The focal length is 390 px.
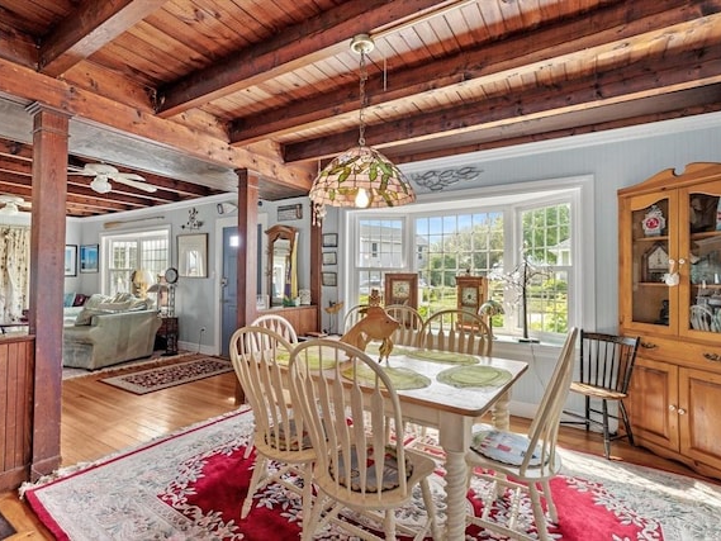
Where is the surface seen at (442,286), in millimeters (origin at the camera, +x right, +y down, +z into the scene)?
(855, 171, 4080)

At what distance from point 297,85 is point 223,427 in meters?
2.64

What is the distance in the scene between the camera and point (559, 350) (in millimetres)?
3267

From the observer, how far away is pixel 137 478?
231 cm

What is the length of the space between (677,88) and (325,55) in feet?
7.00

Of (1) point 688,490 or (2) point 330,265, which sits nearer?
(1) point 688,490

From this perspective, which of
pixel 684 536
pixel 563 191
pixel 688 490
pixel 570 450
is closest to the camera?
pixel 684 536

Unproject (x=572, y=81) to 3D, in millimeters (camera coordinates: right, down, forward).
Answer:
(1437, -1283, 2669)

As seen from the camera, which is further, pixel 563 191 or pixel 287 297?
pixel 287 297

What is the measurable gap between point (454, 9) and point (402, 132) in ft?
5.14

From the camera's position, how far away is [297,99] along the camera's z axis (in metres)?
2.99

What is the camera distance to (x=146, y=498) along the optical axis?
6.91 feet

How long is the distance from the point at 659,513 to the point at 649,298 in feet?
4.69

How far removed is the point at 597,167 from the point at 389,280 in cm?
208

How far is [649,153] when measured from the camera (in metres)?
2.97

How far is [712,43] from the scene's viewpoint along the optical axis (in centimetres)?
223

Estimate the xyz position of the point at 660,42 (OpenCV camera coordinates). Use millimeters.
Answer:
(1701, -1292, 2226)

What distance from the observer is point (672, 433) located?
2566 mm

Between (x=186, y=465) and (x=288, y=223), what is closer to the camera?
(x=186, y=465)

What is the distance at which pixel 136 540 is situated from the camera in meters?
1.79

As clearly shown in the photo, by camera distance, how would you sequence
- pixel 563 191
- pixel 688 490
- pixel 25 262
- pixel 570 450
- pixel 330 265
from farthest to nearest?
1. pixel 25 262
2. pixel 330 265
3. pixel 563 191
4. pixel 570 450
5. pixel 688 490

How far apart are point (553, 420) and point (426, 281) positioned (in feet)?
8.47

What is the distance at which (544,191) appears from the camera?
3401 mm
